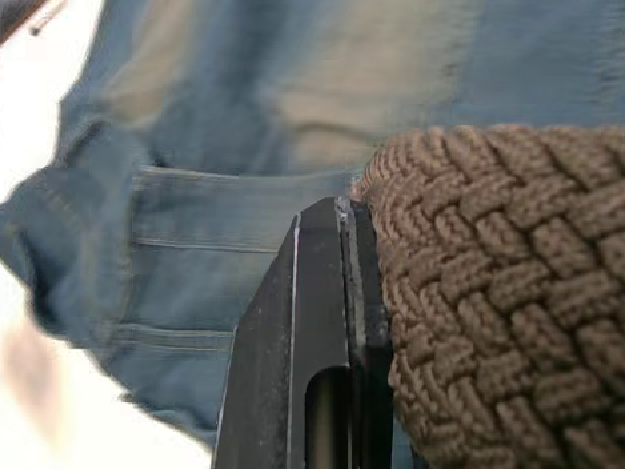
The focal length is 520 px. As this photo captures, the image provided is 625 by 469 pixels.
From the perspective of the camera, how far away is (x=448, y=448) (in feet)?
0.188

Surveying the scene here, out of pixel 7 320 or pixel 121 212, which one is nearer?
pixel 121 212

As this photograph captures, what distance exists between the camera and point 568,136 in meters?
0.060

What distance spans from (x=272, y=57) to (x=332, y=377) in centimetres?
30.8

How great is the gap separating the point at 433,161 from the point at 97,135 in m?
0.442

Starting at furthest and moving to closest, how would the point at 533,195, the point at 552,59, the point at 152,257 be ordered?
the point at 152,257 → the point at 552,59 → the point at 533,195

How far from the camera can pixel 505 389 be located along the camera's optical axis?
0.055 metres

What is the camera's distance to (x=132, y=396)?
12.11 inches

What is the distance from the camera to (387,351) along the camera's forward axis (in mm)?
62

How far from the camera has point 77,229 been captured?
0.399 m

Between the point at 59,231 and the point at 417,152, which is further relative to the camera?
the point at 59,231

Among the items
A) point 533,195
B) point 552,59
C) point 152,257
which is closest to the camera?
point 533,195

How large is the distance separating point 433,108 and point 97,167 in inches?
11.51

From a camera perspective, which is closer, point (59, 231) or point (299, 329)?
point (299, 329)

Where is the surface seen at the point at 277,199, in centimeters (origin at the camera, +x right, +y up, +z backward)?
(-1.9, 1.9, -28.5)

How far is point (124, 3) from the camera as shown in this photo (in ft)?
1.797

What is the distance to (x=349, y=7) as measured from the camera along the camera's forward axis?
30.2 centimetres

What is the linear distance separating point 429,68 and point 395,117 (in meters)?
0.029

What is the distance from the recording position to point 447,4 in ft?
0.823

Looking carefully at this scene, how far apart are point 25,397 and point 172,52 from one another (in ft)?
0.993

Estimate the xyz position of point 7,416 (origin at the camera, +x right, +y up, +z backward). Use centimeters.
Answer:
(-24.9, -14.8, -44.4)

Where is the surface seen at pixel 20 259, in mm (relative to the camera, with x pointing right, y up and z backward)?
(-213, -18, -392)
